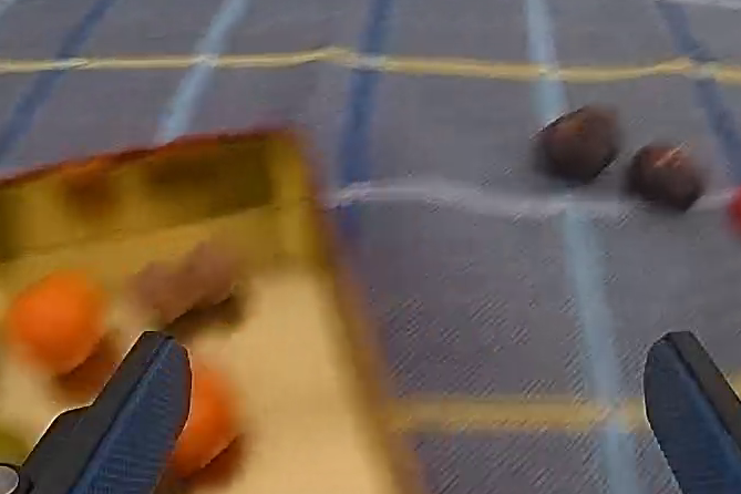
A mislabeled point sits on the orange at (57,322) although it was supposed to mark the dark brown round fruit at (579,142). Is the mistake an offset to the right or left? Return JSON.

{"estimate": "left"}

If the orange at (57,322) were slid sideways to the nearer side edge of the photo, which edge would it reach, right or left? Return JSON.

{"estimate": "left"}

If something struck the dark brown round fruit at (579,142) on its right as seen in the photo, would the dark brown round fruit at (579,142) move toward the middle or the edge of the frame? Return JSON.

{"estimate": "the middle"}

